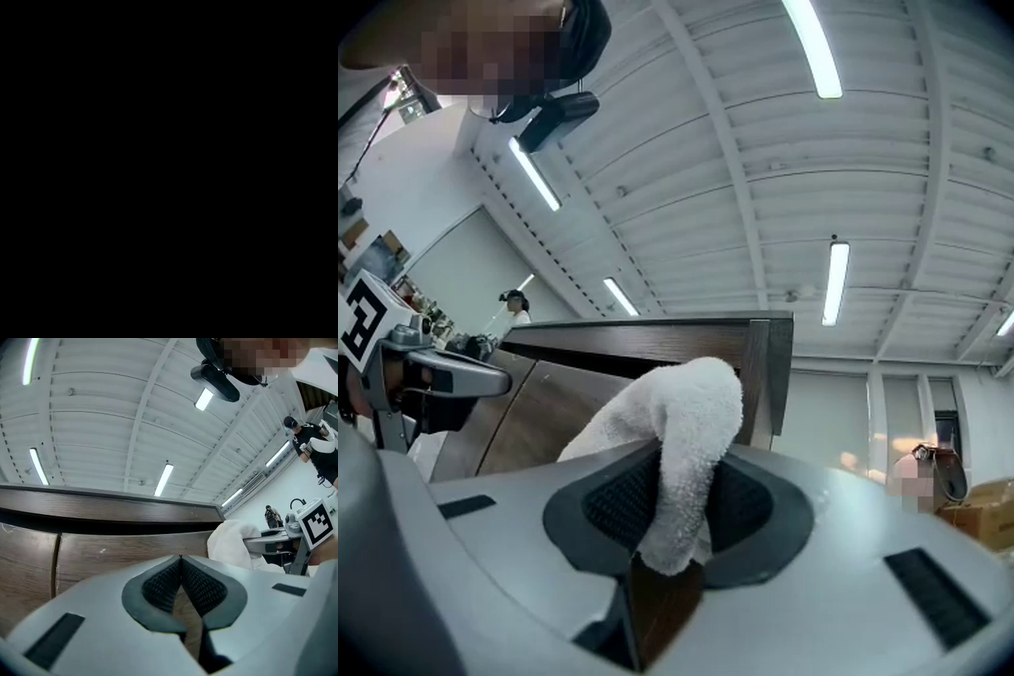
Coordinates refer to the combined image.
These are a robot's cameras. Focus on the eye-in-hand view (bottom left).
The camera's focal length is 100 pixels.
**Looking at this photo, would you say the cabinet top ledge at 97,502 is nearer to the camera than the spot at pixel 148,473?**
Yes

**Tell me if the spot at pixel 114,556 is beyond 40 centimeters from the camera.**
No

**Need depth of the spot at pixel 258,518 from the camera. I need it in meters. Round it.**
3.59

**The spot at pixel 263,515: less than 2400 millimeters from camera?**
No

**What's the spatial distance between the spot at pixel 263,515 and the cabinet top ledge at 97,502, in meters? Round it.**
5.31

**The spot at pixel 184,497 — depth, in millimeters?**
3568

